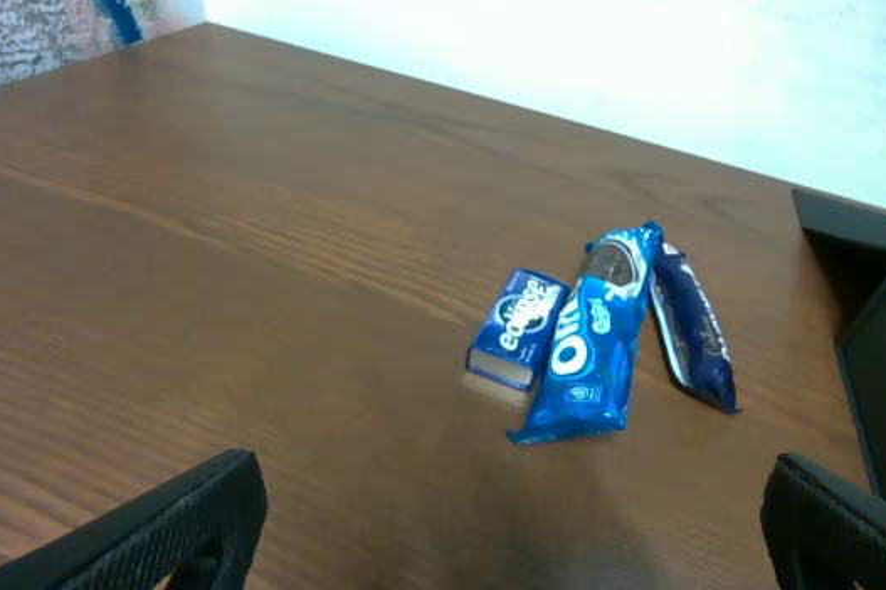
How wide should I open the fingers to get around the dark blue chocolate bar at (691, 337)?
3.5 cm

